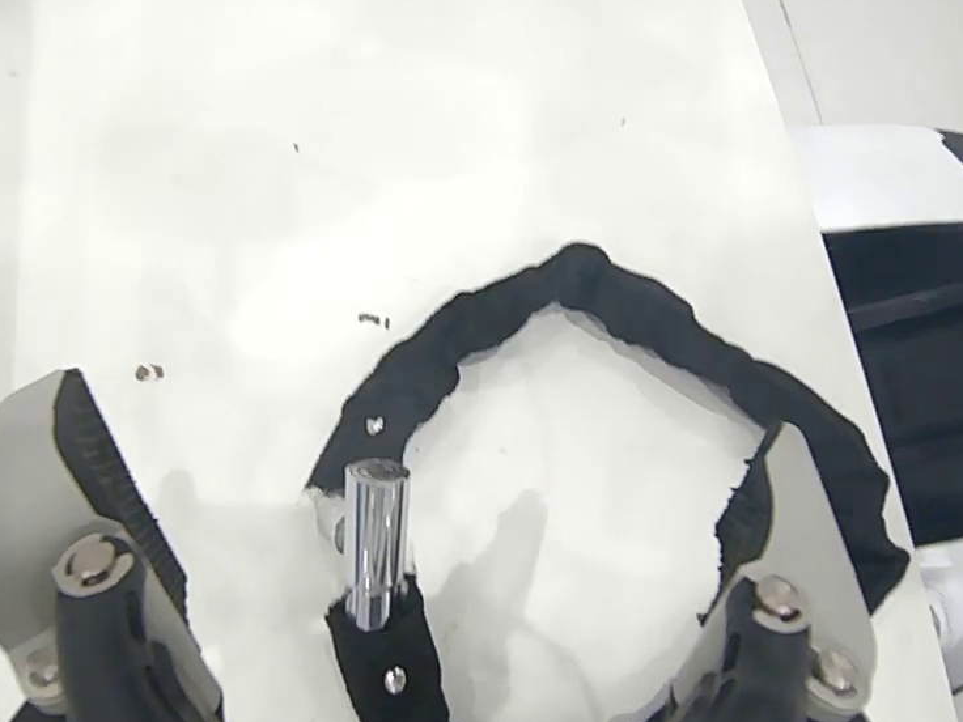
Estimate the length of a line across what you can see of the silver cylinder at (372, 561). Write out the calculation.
Actual size ≈ 4.9 cm
Opposite edges: (372, 461), (372, 631)
Size in the image = 631 − 461 = 170 px
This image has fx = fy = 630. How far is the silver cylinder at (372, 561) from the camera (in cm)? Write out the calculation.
Depth = focal length × actual size / size in the image = 630 × 4.9 / 170 = 18.2 cm
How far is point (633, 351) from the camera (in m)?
0.249
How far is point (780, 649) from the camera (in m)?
0.077
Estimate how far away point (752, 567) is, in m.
0.090
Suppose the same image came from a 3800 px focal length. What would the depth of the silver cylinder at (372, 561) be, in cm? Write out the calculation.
Depth = focal length × actual size / size in the image = 3800 × 4.9 / 170 = 109.5 cm
